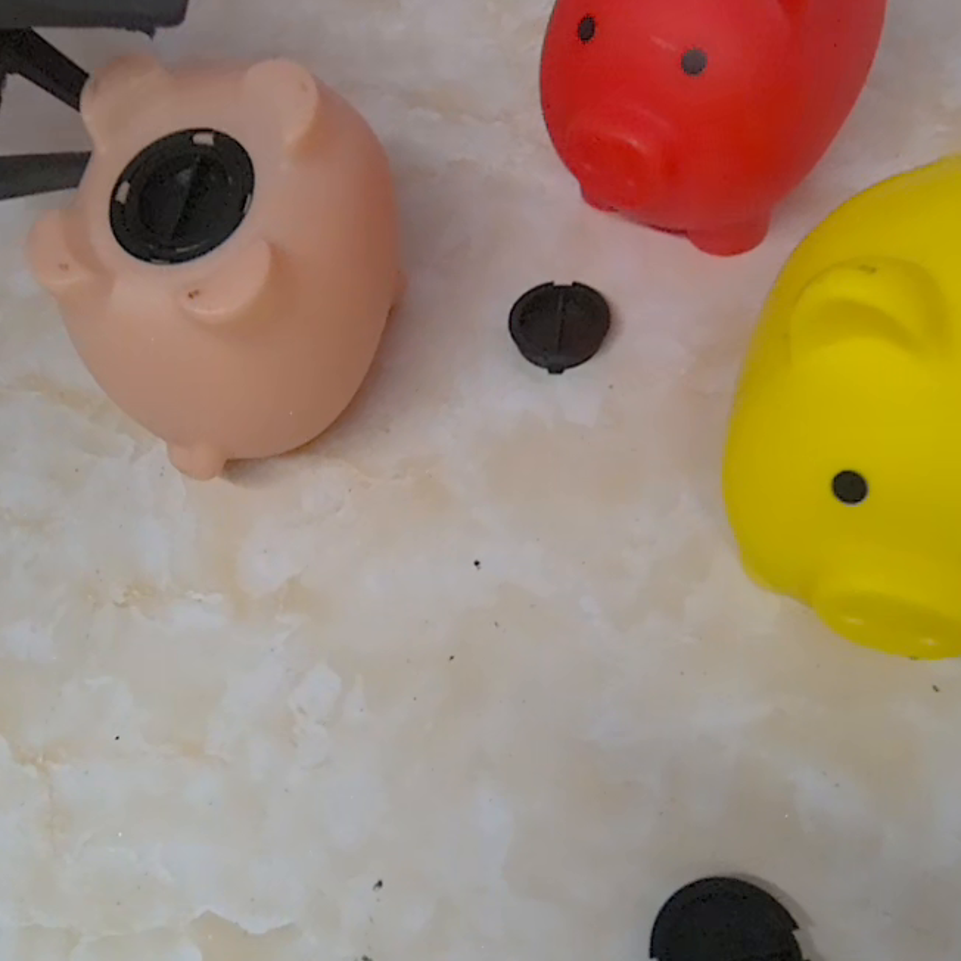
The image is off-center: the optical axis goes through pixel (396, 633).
**Question:** Along the camera axes (x right, y down, z forward), how far is the seated plug from the camera in each direction? Give signed values in millimeters.
**Answer:** (-56, -109, 287)

**Question:** Give the 3D coordinates of the peach-pink pig relative to the camera origin, in millimeters, with the axis convention x right, y down, z forward.
**Answer:** (-29, -84, 271)

